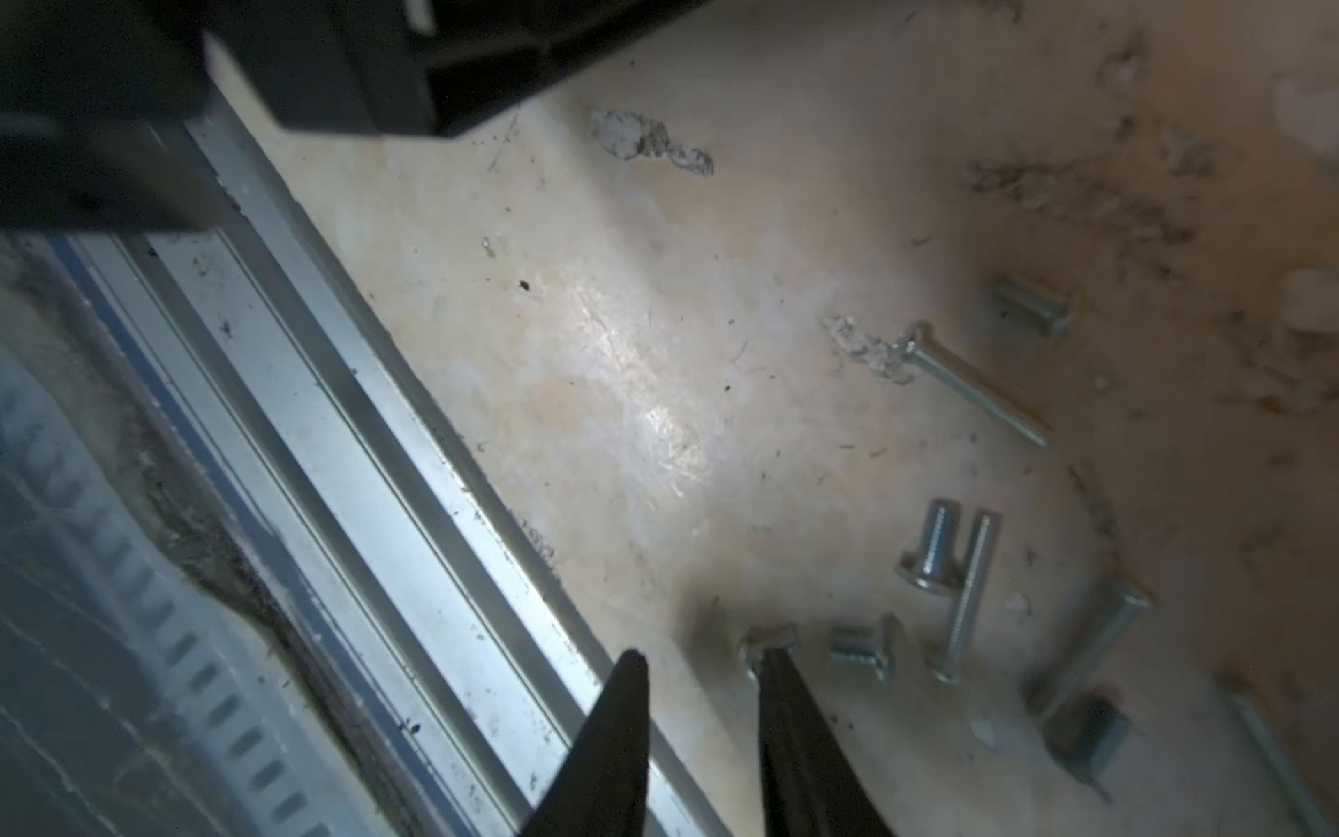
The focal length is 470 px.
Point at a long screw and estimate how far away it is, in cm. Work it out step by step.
Position in the image: (946, 664)
Edge pixels: (942, 680), (992, 513)
Size in pixels = √((992 - 942)² + (680 - 513)²) = 174 px
Physical size ≈ 3.6 cm
Distance from the camera = focal length · physical size / size in pixels = 470 · 3.6 / 174 = 9.7 cm
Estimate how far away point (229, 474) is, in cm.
13.4
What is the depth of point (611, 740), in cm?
7.0
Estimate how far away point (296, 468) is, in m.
0.130
